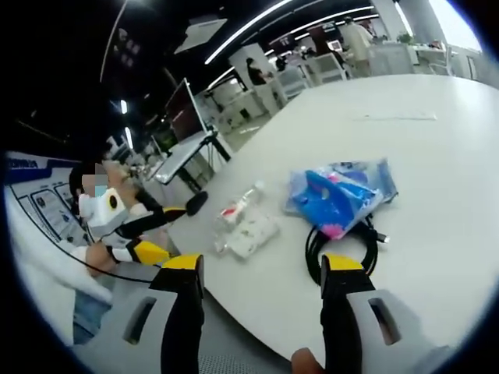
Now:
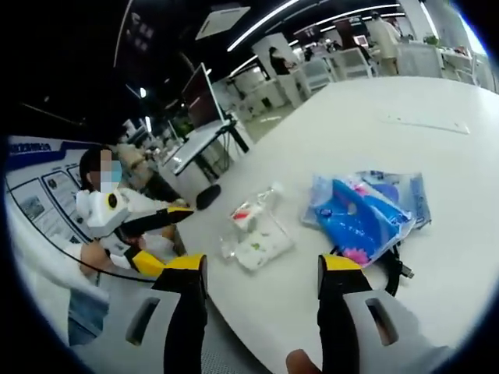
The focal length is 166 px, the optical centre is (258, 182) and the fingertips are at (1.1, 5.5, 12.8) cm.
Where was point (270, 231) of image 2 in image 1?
[256, 218]
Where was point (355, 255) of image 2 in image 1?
[333, 230]
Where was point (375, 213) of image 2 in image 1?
[345, 194]
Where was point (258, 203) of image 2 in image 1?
[243, 199]
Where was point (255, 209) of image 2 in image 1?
[241, 205]
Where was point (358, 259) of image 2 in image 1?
[335, 231]
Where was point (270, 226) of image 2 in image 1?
[256, 214]
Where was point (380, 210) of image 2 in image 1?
[350, 191]
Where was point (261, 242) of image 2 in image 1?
[249, 229]
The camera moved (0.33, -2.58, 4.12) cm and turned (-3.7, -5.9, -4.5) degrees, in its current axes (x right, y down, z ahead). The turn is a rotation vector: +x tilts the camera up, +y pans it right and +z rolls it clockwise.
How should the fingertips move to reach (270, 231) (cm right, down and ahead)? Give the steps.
Same point in image 1: (256, 218)
Lens distortion: small
With the camera's turn undone = (256, 218) rotated by (3.7, 5.9, 4.5) degrees = (271, 207)
Shift in y = 207 - 231 = -24 px
Pixels from centre = 207 - 182 = 25 px
Depth = (focal length · move down - pixels from centre · move ahead) / shift = (166 · (-2.58) - 25 · 4.12) / (-24) = (-428.28 - 103) / (-24) = -531.28 / (-24) = 22.1 cm
Right of the camera ≈ 1.7 cm
Down from the camera ≈ 6.8 cm
Offset = (right, down, depth) - fingertips = (1.7, 6.8, 22.1) - (1.1, 5.5, 12.8) = (0.6, 1.3, 9.3) cm
Between the fingers? no
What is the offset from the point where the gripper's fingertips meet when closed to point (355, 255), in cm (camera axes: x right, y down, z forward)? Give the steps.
Same point in image 1: (333, 230)
Lens distortion: too large to triangulate
Depth ≈ 15.4 cm
Right of the camera ≈ 11.3 cm
Down from the camera ≈ 8.6 cm
Offset = (right, down, depth) - fingertips = (11.3, 8.6, 15.4) - (1.1, 5.5, 12.8) = (10.2, 3.1, 2.6) cm
Between the fingers? no
